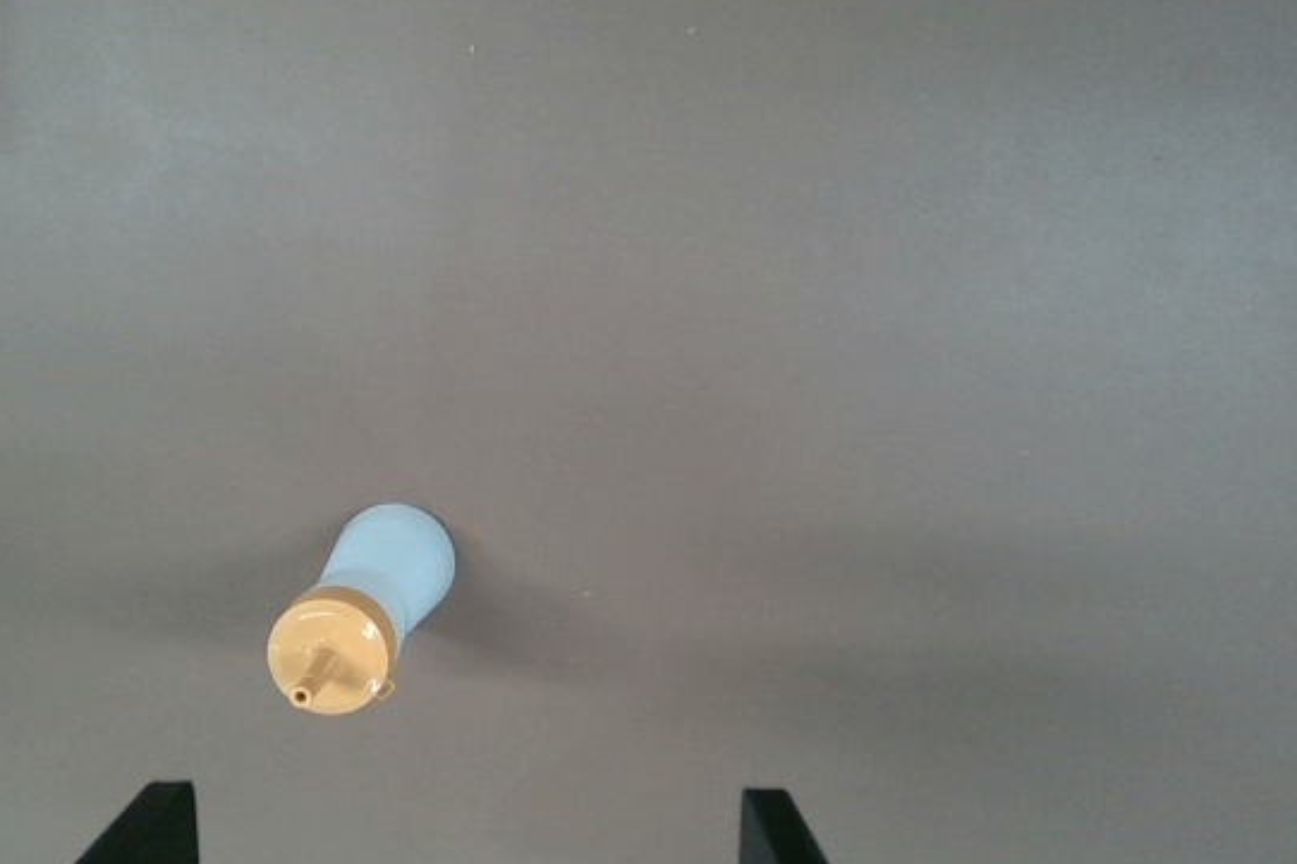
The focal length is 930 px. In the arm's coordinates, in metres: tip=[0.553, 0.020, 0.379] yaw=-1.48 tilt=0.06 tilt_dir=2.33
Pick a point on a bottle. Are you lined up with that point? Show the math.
Bottle: at (391, 573)
Going straight down, the gripper lands at: (542, 473)
Offset right in the image: about -0.071 m
Offset up in the image: about -0.035 m
Image right, in the arm's axes = (cos(yaw), sin(yaw)) = (cos(-1.48), sin(-1.48)) = (0.091, -0.996)
Image up, in the arm's axes = (-sin(yaw), cos(yaw)) = (0.996, 0.091)
Move = offset right * image right + offset up * image up = -0.071 * (0.091, -0.996) + (-0.035) * (0.996, 0.091) = (-0.041, 0.068) m
Target = tip + move = (0.553, 0.020) + (-0.041, 0.068) = (0.512, 0.088) m
Distance to move = sqrt((-0.041)^2 + 0.068^2) = 0.079 m
Lined up (within 0.02 m)? 0.079 >= 0.02, so no
